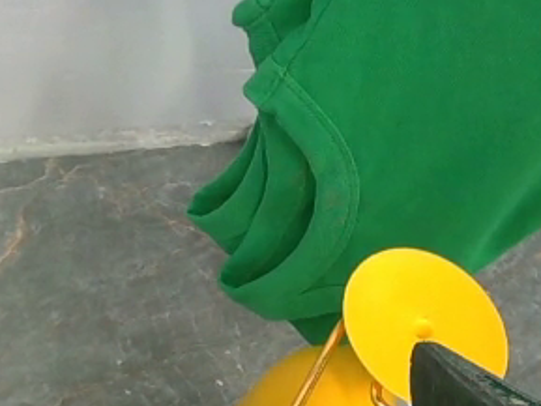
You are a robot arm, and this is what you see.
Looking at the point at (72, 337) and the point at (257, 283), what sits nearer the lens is the point at (257, 283).
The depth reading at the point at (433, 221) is 15 in.
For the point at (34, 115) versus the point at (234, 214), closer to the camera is the point at (234, 214).
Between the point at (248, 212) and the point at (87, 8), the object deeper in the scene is the point at (87, 8).
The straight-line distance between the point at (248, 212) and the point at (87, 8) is 8 in.
